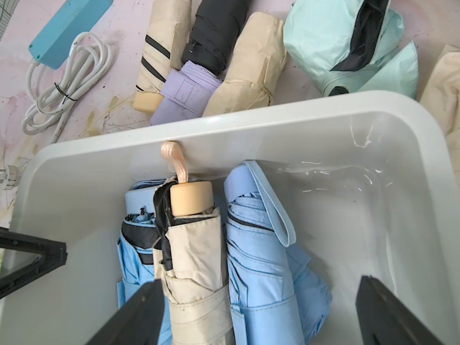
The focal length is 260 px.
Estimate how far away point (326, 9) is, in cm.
24.7
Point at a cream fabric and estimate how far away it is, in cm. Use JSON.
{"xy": [259, 55], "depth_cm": 27.7}
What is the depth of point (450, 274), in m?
0.11
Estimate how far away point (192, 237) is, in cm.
19.6
